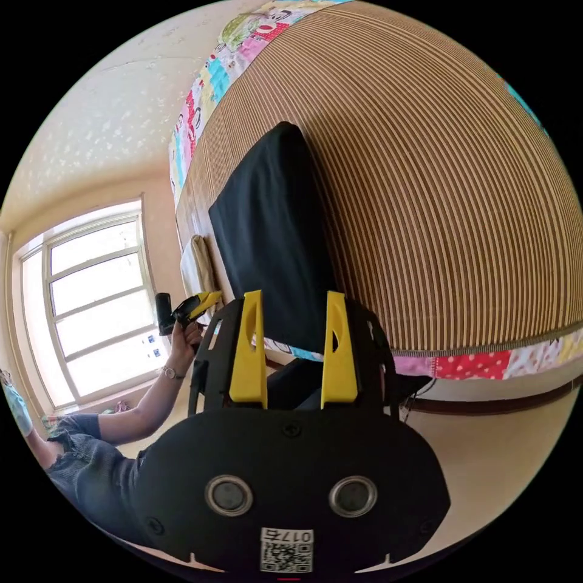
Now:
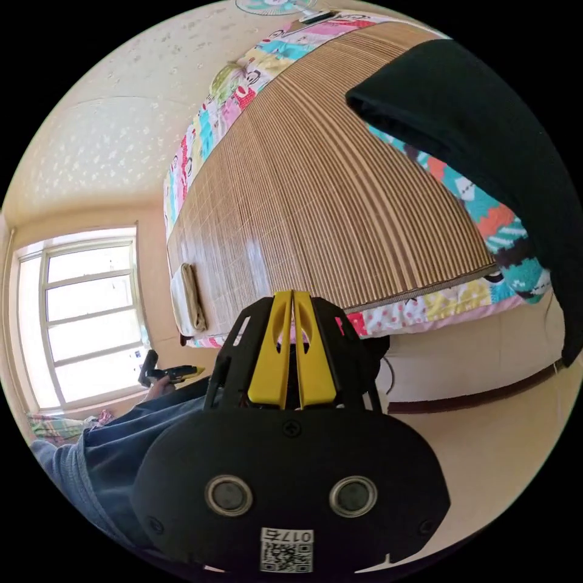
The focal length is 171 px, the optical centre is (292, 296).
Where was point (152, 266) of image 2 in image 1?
[161, 240]
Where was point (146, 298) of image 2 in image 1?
[156, 277]
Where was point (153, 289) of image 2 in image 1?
[163, 266]
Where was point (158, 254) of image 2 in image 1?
[167, 226]
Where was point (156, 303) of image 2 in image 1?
[168, 280]
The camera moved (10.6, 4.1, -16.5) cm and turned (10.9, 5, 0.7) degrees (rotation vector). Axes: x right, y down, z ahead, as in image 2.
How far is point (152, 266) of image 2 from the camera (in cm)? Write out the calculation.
Match in image 1: (161, 240)
Lens distortion: too large to triangulate
Depth by eye: about 132.4 cm
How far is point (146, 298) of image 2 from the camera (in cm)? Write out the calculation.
Match in image 1: (156, 277)
Lens distortion: too large to triangulate
Depth by eye: about 125.5 cm
